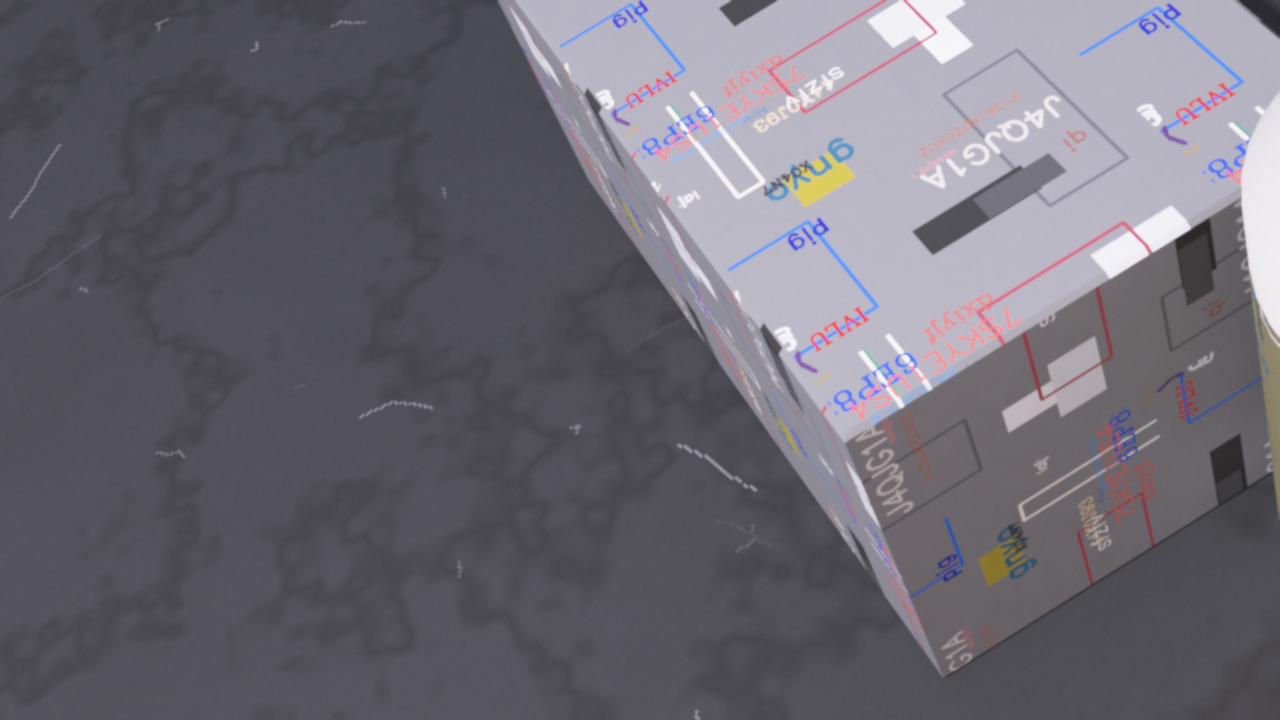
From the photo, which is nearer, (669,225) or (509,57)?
(669,225)

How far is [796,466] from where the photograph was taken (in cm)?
32.4

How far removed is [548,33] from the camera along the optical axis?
1.015 ft

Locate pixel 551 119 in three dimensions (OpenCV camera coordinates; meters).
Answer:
(-0.017, -0.047, 0.395)

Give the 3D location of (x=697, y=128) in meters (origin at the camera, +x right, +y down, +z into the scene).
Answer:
(0.008, -0.033, 0.288)

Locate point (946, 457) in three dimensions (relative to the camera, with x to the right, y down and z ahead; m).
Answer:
(0.040, 0.013, 0.262)

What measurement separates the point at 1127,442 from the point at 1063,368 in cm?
2.5

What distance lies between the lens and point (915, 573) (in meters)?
0.277

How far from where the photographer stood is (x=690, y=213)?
0.279 meters

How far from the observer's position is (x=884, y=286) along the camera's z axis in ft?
0.856

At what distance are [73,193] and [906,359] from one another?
0.772 feet

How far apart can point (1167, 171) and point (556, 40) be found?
0.321 feet

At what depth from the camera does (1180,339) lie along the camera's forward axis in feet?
0.878

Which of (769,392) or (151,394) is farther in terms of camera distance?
(151,394)

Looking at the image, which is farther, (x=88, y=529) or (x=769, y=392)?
(x=88, y=529)

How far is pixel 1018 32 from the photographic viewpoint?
0.917ft

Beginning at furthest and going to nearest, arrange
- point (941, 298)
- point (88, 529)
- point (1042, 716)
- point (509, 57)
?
1. point (509, 57)
2. point (88, 529)
3. point (1042, 716)
4. point (941, 298)

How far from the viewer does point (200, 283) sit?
399mm

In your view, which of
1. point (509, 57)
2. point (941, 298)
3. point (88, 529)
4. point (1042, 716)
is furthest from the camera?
point (509, 57)

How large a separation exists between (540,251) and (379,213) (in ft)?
0.127

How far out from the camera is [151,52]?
0.447 meters

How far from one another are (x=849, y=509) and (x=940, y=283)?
0.143 feet

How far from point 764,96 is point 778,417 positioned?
0.050 metres
